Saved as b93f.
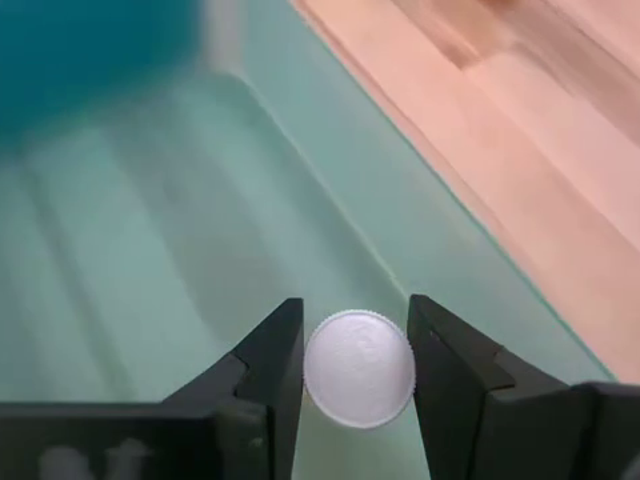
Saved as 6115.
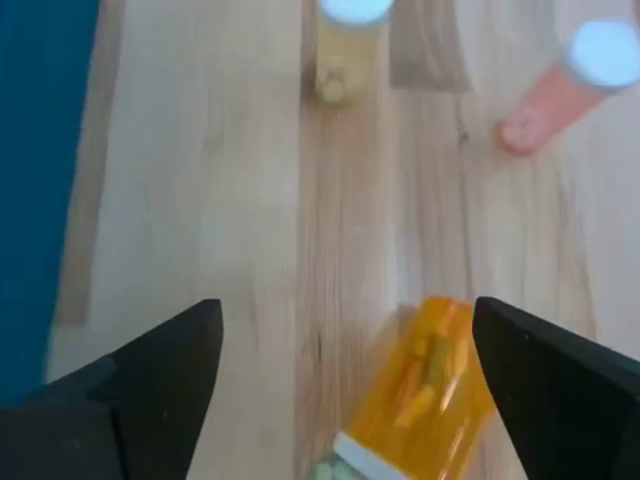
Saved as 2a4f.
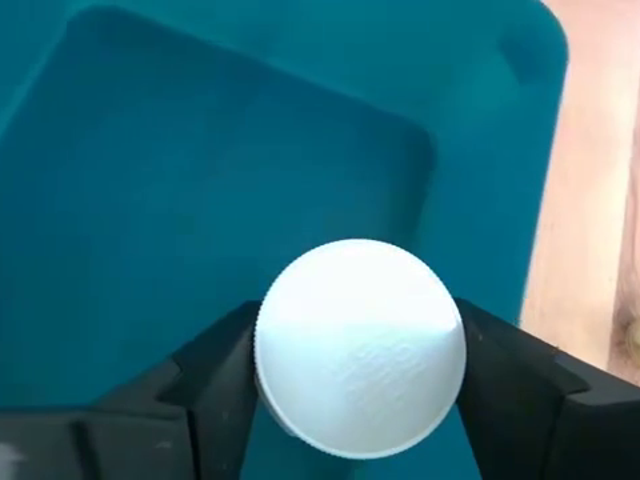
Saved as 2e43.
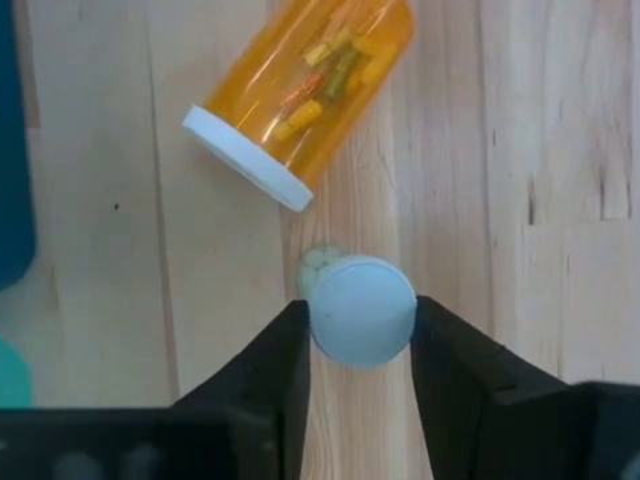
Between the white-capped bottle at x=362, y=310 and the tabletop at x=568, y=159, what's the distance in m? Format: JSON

{"result_m": 0.113}

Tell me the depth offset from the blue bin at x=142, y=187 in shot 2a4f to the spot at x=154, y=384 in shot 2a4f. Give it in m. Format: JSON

{"result_m": -0.106}

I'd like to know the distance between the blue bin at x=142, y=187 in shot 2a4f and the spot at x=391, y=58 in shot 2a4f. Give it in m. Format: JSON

{"result_m": 0.113}

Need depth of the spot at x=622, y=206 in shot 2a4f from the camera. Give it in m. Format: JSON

{"result_m": 0.207}

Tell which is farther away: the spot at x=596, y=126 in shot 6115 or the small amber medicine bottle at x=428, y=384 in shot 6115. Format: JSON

{"result": "spot at x=596, y=126 in shot 6115"}

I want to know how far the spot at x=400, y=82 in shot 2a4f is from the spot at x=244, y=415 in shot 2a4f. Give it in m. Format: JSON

{"result_m": 0.150}

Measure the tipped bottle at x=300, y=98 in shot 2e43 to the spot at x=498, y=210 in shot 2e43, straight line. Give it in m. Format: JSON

{"result_m": 0.086}

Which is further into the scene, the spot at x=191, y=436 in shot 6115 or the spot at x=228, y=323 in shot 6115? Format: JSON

{"result": "spot at x=228, y=323 in shot 6115"}

